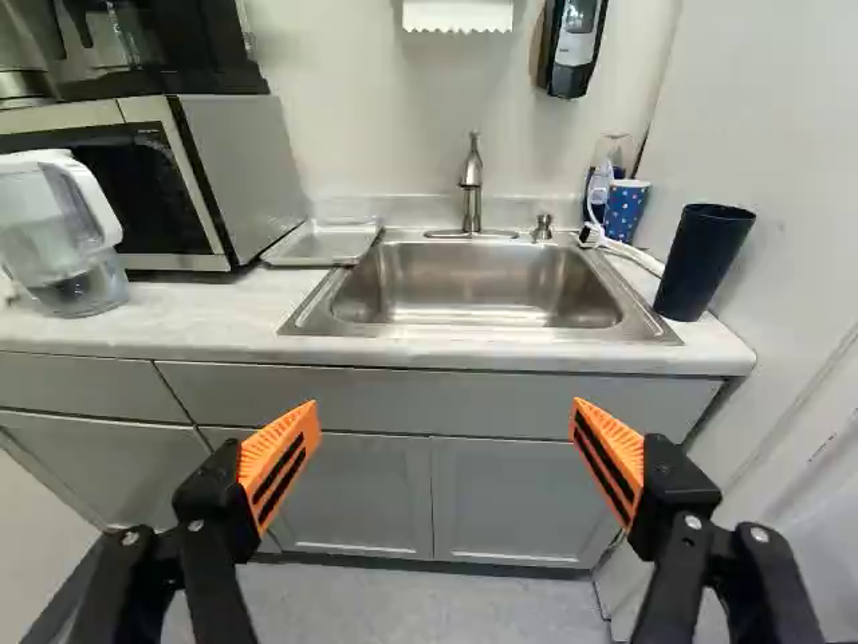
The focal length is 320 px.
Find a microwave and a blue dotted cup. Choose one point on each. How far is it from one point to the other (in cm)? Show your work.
Microwave: pixel (195, 171), depth ≈ 54.4 cm
Blue dotted cup: pixel (626, 197), depth ≈ 74.0 cm
Offset across the image ≈ 85.9 cm
Depth offset = 74.0 - 54.4 = 19.6 cm
Distance = sqrt(offset across the image^2 + depth offset^2) = sqrt(85.9^2 + 19.6^2) = 88.1 cm
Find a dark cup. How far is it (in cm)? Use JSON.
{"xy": [713, 231], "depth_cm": 43.7}
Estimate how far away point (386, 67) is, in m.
0.771
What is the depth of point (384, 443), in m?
0.621
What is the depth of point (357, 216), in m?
0.955
